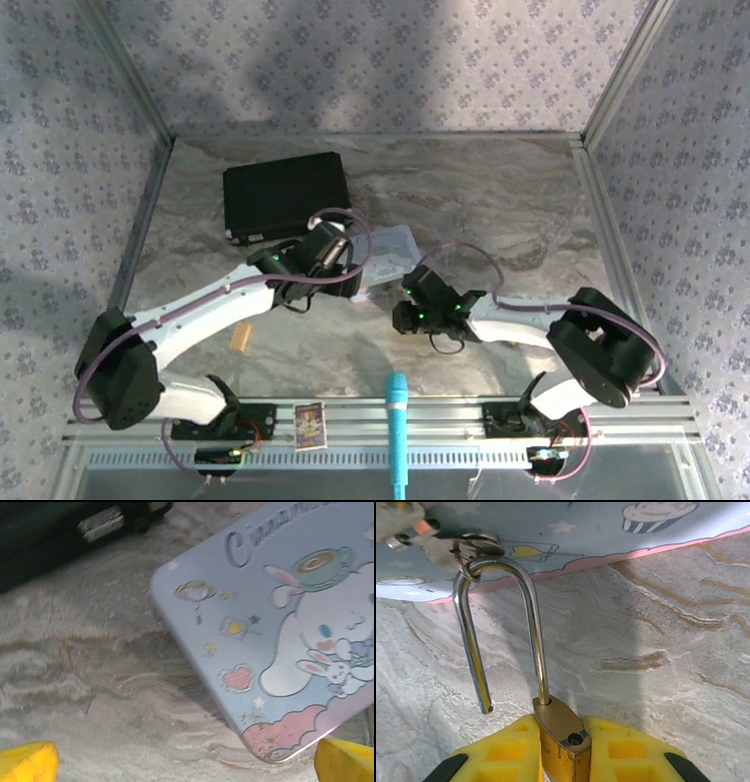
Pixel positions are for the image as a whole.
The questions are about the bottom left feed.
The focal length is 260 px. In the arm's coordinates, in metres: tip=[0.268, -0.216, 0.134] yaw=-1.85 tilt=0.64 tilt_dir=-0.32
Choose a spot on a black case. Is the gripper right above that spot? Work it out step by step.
Black case: at (21, 540)
Spot straight below the gripper: (178, 727)
Gap right in the picture: about -0.112 m
Gap up in the picture: about 0.131 m
Picture right, in the arm's axes = (cos(yaw), sin(yaw)) = (cos(-1.85), sin(-1.85)) = (-0.276, -0.961)
Picture up, in the arm's axes = (-sin(yaw), cos(yaw)) = (0.961, -0.276)
Move = gap right * picture right + gap up * picture up = -0.112 * (-0.276, -0.961) + 0.131 * (0.961, -0.276) = (0.157, 0.071) m
Target = tip + move = (0.268, -0.216) + (0.157, 0.071) = (0.425, -0.145) m
Distance to move = sqrt(0.157^2 + 0.071^2) = 0.172 m
Lined up (within 0.02 m)? 0.172 >= 0.02, so no
